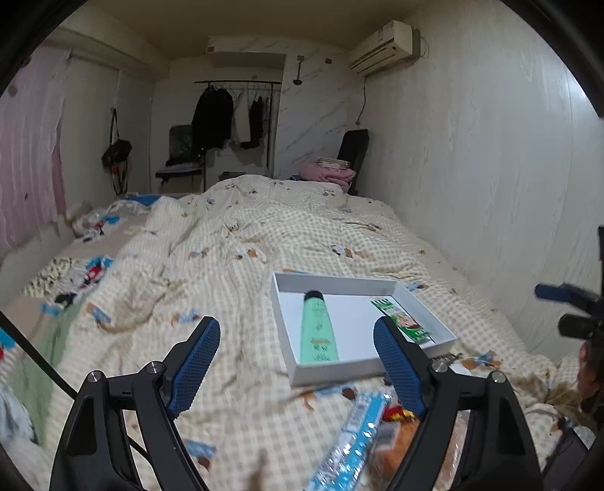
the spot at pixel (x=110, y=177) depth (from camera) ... 1.48 m.
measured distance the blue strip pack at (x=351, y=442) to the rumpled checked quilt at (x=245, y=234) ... 0.57 m.
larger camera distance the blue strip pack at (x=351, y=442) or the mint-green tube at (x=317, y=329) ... The mint-green tube.
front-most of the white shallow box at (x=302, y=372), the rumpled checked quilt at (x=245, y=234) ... The white shallow box.
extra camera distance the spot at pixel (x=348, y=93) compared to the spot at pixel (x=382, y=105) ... 0.48 m.
